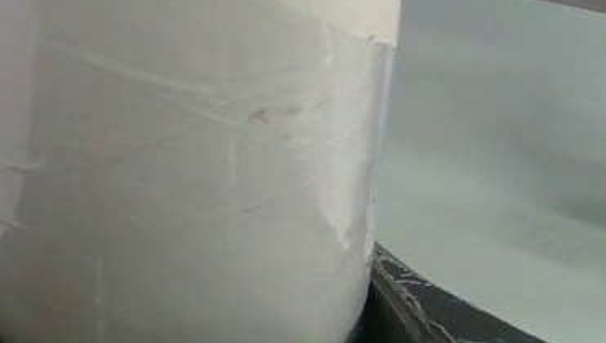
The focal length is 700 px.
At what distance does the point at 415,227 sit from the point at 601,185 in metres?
0.144

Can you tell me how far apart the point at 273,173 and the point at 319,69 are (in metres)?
0.012

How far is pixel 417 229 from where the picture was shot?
0.519m

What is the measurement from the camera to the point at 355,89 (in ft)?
0.258

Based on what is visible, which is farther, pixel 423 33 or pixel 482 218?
pixel 423 33

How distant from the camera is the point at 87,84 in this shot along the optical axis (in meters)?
0.065

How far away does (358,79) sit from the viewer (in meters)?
0.079

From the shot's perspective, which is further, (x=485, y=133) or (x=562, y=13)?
(x=562, y=13)

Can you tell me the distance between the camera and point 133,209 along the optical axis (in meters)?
0.073

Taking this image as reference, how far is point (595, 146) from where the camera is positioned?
0.580 m

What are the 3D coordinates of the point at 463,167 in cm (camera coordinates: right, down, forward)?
(11.9, -0.4, 56.2)

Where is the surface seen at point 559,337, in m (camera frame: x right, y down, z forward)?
(0.154, 0.101, 0.460)

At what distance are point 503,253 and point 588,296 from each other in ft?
0.186

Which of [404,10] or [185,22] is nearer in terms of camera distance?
[185,22]

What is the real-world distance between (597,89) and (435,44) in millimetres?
140

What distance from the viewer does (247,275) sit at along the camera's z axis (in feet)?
0.265

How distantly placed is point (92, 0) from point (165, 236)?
0.027 meters

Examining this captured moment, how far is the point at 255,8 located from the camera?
0.065m

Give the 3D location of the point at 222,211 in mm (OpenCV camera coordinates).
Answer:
(-9, 4, 75)

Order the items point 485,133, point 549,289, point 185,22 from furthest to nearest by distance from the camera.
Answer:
point 485,133 > point 549,289 > point 185,22

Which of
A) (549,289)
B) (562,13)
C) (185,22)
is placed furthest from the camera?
(562,13)

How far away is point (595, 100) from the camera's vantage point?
0.617 metres

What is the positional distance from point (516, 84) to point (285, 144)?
592 mm
